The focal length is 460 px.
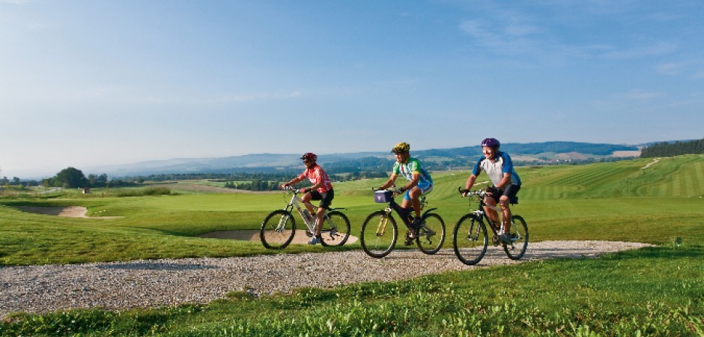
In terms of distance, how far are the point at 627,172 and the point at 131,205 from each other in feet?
233

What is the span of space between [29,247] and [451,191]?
65.8m

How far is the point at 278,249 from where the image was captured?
14164 mm

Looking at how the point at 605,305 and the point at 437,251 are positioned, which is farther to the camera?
the point at 437,251

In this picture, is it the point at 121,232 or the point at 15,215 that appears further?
the point at 15,215

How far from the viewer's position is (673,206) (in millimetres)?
34969

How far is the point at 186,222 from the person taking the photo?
99.7 feet

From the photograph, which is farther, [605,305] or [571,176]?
[571,176]

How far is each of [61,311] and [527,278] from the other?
866cm

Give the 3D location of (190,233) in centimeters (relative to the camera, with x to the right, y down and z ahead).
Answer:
(-947, 380, 2708)

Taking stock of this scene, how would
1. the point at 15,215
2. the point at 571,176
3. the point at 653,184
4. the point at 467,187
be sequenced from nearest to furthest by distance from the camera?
1. the point at 467,187
2. the point at 15,215
3. the point at 653,184
4. the point at 571,176

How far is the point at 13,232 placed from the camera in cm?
1784

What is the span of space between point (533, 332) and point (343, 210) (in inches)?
1240

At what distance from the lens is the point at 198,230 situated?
27688mm

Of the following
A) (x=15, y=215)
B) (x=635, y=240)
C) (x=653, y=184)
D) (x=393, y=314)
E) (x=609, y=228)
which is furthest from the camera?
(x=653, y=184)

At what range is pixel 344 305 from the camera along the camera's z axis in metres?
7.27

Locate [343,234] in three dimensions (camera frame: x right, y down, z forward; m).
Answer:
(-0.28, 2.16, 15.20)

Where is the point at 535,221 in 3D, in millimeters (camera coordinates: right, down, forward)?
(11163, 3206, 28016)

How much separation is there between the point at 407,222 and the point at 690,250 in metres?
9.10

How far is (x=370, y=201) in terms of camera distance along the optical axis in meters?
55.3

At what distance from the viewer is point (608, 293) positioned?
25.6ft

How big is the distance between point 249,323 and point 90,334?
2.19m

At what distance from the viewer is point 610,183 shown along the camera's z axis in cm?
6494
